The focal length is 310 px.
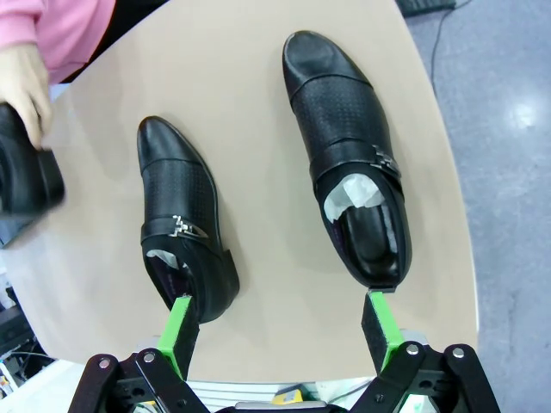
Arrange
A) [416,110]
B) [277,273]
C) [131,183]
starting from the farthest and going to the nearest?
1. [131,183]
2. [277,273]
3. [416,110]

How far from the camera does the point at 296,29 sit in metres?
0.316

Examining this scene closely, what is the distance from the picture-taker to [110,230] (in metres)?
0.492

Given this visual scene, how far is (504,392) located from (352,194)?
5.686 ft

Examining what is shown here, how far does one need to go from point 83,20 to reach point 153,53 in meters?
0.257

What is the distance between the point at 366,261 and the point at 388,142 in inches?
4.58

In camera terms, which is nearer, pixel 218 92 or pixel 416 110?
pixel 416 110

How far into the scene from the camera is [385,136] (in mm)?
280

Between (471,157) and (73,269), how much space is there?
131.7 cm

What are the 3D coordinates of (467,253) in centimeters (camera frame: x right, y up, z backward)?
(22.2, -4.7, -31.3)

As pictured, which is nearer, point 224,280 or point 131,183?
point 224,280

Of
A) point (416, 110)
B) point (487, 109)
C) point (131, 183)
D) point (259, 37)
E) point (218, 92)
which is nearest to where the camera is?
point (416, 110)

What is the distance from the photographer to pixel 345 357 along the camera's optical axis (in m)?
0.399

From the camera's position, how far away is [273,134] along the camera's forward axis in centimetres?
35.7

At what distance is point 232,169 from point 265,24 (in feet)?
0.604

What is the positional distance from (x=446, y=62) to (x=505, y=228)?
27.52 inches

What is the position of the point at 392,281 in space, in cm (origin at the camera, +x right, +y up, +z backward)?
(10.8, -6.4, -27.2)

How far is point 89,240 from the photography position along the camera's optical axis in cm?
52.3

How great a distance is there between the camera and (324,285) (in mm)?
383

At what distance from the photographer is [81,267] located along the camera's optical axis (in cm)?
55.6

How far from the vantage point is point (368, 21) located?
0.946ft

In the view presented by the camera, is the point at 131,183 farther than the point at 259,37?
Yes

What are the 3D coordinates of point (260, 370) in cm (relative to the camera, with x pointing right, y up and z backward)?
(-2.4, -25.1, -45.5)
